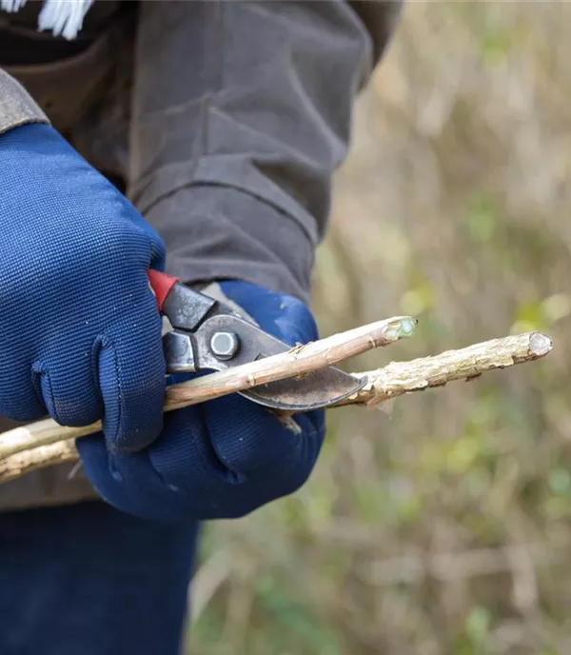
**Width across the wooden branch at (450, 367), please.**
Probably around 1.2 cm.

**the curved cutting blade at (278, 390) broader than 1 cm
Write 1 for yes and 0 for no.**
1

